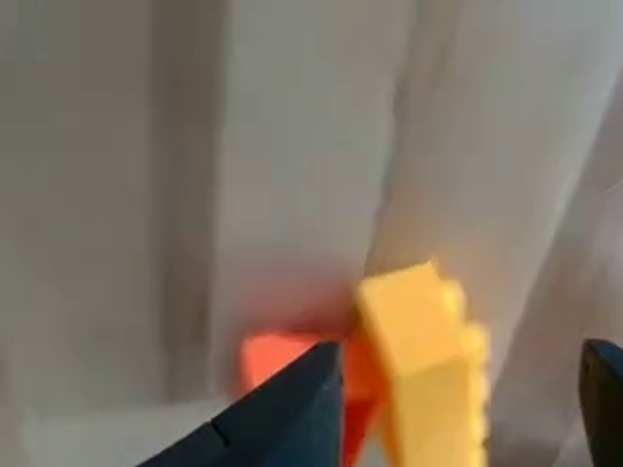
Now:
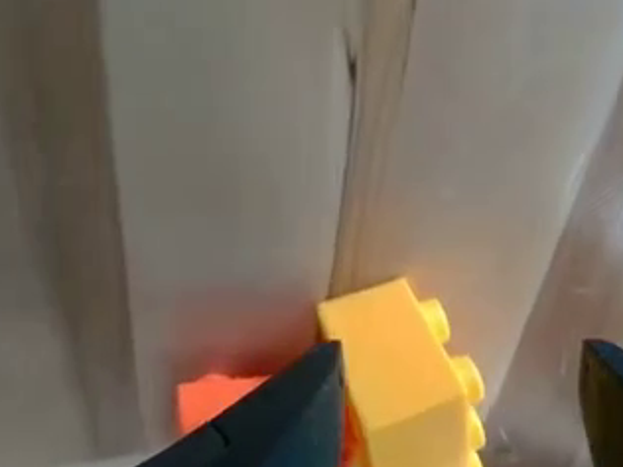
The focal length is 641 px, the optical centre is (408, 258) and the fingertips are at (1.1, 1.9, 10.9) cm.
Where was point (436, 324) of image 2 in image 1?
[455, 300]
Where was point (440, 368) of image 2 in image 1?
[455, 333]
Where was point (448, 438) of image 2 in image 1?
[457, 395]
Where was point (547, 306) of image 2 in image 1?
[538, 305]
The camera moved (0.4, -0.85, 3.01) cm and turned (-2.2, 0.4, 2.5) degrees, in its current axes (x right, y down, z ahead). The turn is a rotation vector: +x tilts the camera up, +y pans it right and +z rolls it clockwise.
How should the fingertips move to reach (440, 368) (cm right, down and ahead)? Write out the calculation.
Match in image 1: (455, 333)
Lens distortion: small
With the camera's turn undone = (455, 333) rotated by (2.2, -0.4, -2.5) degrees = (453, 306)
Disparity in y = 306 − 368 = -62 px
Pixels from centre = 306 − 258 = 48 px
Depth = (focal length × move down − pixels from centre × move ahead) ÷ disparity = (641 × (-0.85) − 48 × 3.01) ÷ (-62) = (-544.85 − 144.48) ÷ (-62) = -689.33 ÷ (-62) = 11.1 cm
Right of the camera = (x − centre x) × depth ÷ focal length = (440 − 408) × 11.1 ÷ 641 = 0.6 cm
Down from the camera = (y − centre y) × depth ÷ focal length = (368 − 258) × 11.1 ÷ 641 = 1.9 cm
From the fingertips = (right, down, depth) − fingertips = (0.6, 1.9, 11.1) − (1.1, 1.9, 10.9) = (-0.5, 0.0, 0.2) cm
Between the fingers? yes
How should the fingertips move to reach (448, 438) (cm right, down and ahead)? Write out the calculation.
Match in image 1: (457, 395)
Lens distortion: small
With the camera's turn undone = (457, 395) rotated by (2.2, -0.4, -2.5) degrees = (458, 367)
Disparity in y = 367 − 438 = -71 px
Pixels from centre = 367 − 258 = 109 px
Depth = (focal length × move down − pixels from centre × move ahead) ÷ disparity = (641 × (-0.85) − 109 × 3.01) ÷ (-71) = (-544.85 − 328.09) ÷ (-71) = -872.94 ÷ (-71) = 12.3 cm
Right of the camera = (x − centre x) × depth ÷ focal length = (448 − 408) × 12.3 ÷ 641 = 0.8 cm
Down from the camera = (y − centre y) × depth ÷ focal length = (438 − 258) × 12.3 ÷ 641 = 3.5 cm
From the fingertips = (right, down, depth) − fingertips = (0.8, 3.5, 12.3) − (1.1, 1.9, 10.9) = (-0.3, 1.6, 1.4) cm
Between the fingers? no
